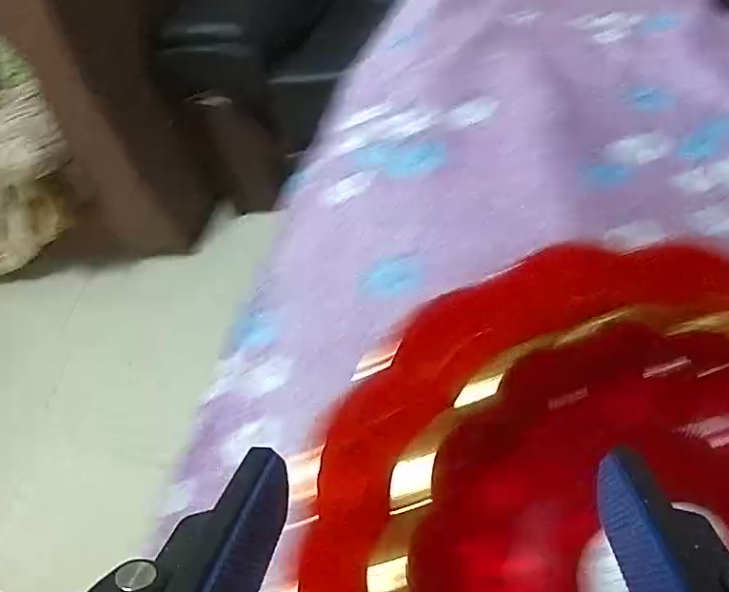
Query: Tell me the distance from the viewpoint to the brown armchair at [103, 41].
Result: Roughly 1080 mm.
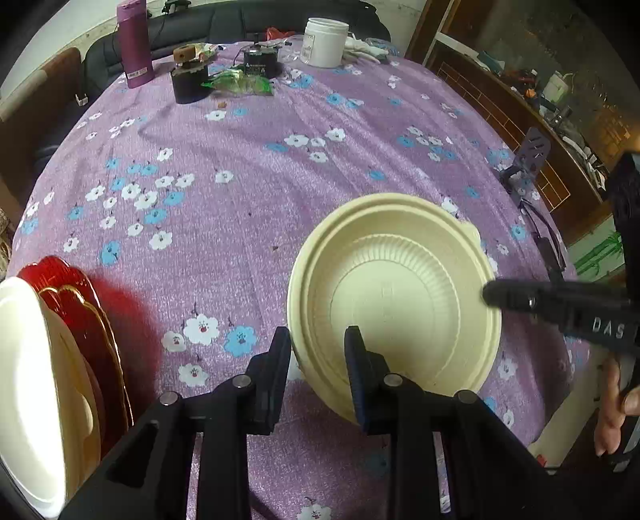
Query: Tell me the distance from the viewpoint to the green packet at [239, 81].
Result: Roughly 279 mm.
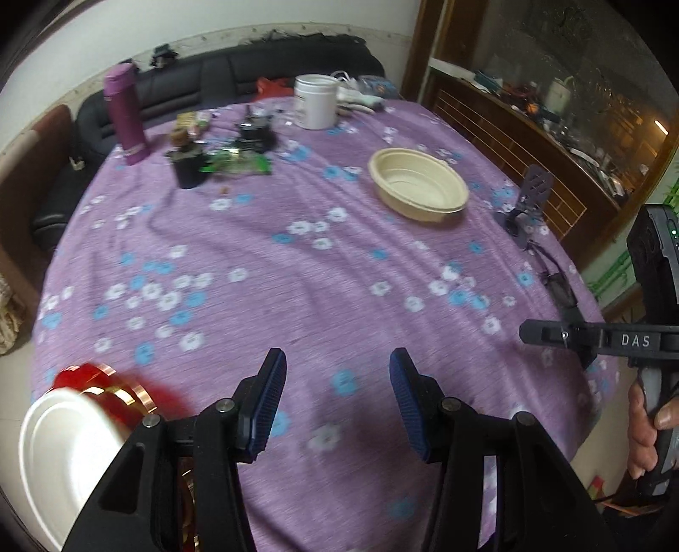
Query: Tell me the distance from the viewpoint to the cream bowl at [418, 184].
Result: Roughly 387 mm.
